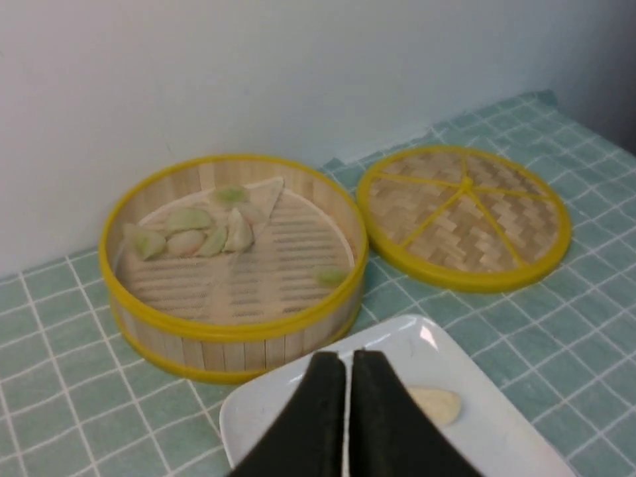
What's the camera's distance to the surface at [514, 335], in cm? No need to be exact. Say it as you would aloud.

fifty-nine centimetres

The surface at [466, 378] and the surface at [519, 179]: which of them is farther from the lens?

the surface at [519, 179]

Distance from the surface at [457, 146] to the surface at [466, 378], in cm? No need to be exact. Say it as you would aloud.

thirty-seven centimetres

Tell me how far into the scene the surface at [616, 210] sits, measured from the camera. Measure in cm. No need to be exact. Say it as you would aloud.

seventy-six centimetres

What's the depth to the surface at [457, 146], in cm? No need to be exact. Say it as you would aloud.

eighty centimetres

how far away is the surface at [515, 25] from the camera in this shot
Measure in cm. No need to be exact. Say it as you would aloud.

eighty-five centimetres

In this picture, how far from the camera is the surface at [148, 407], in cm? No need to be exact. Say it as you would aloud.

fifty-two centimetres

